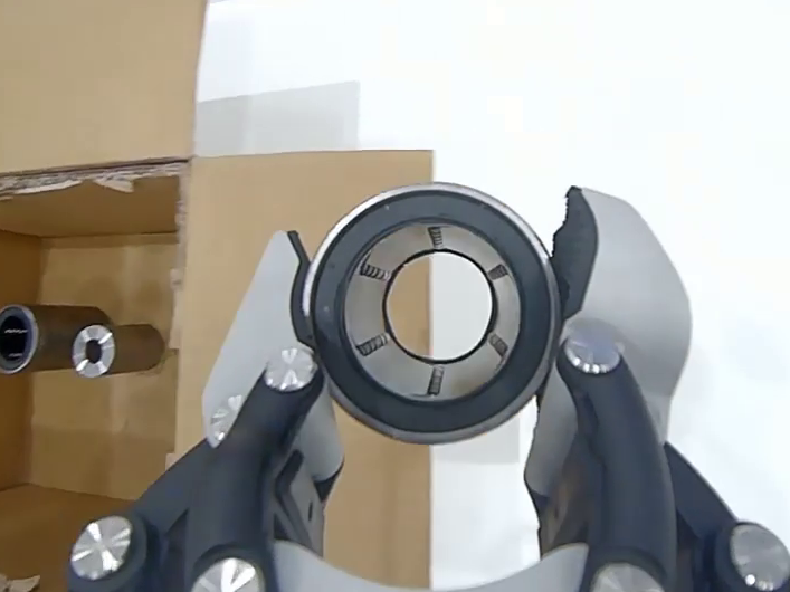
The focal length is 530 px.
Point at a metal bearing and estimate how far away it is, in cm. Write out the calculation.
Pixel: (392, 390)
Edges: (394, 190), (475, 434)
Size in the image = sqrt((475 - 394)^2 + (434 - 190)^2) = 257 px
Actual size: about 4.8 cm
Depth = focal length * actual size / size in the image = 530 * 4.8 / 257 = 9.9 cm
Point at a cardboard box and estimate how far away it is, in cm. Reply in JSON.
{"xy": [19, 148], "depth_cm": 28.7}
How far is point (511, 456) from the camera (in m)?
0.353
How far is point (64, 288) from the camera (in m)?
0.463
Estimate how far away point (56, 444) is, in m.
0.441
